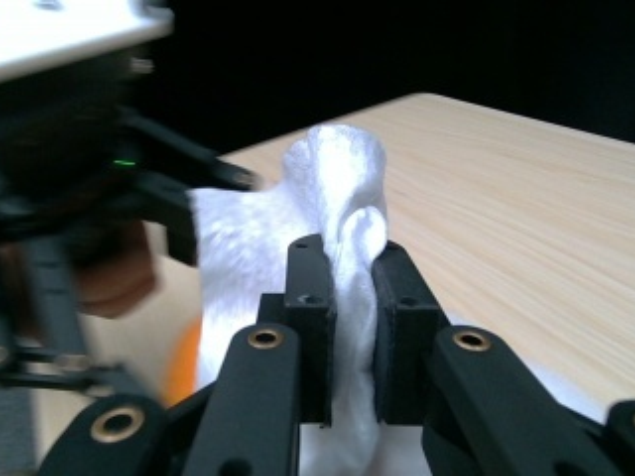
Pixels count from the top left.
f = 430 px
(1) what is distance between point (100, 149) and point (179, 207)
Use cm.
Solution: 3.3
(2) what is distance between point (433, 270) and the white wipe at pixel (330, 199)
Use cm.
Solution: 25.0
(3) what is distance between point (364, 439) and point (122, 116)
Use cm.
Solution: 12.3
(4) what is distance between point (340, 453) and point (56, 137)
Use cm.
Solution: 11.7
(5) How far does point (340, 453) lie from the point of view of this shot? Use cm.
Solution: 8.4
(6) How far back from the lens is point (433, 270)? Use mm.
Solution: 333
